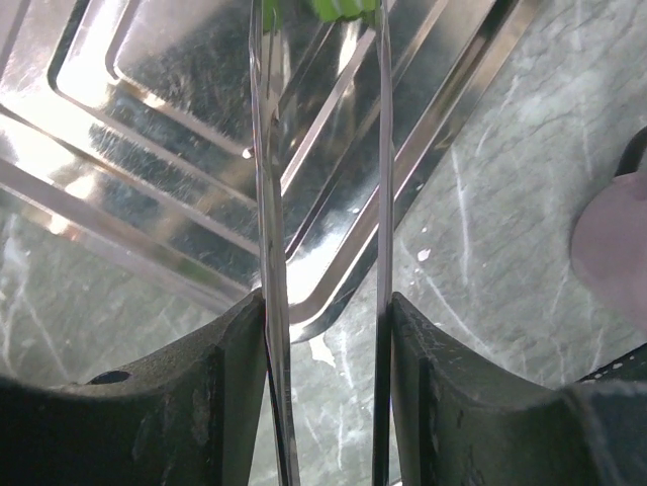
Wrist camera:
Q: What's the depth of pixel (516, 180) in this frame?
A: 245 mm.
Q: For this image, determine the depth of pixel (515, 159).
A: 242 mm.
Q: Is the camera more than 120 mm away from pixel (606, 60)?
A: Yes.
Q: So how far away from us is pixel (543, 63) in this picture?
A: 228 mm.
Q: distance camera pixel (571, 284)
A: 262 mm.
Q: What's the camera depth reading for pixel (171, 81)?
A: 230 mm.
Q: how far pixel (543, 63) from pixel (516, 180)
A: 64 mm.
